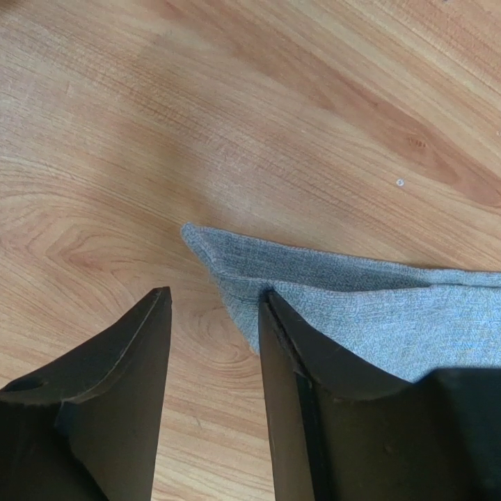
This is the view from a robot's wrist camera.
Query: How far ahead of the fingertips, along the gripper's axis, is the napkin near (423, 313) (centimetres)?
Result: 2.1
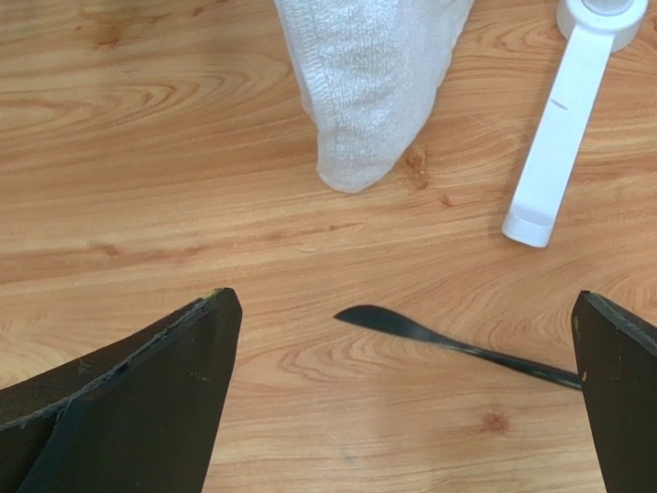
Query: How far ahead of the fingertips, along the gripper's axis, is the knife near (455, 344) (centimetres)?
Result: 10.2
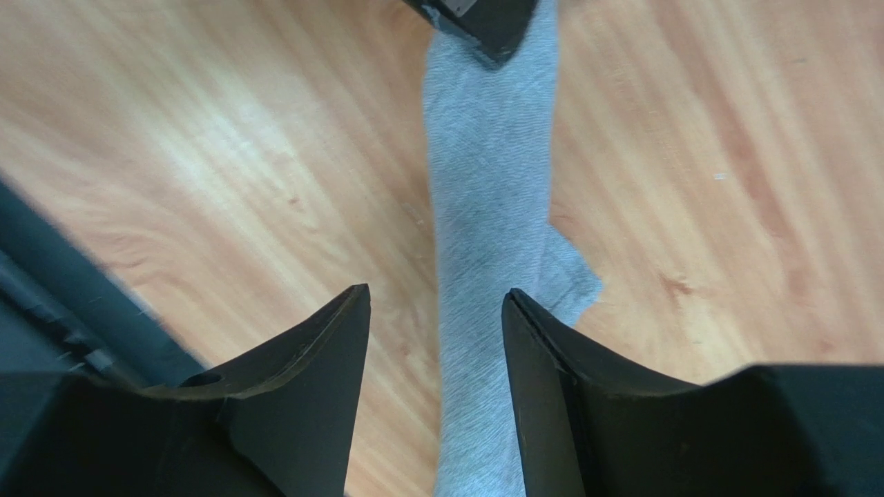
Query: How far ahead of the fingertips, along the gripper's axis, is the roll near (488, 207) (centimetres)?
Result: 3.9
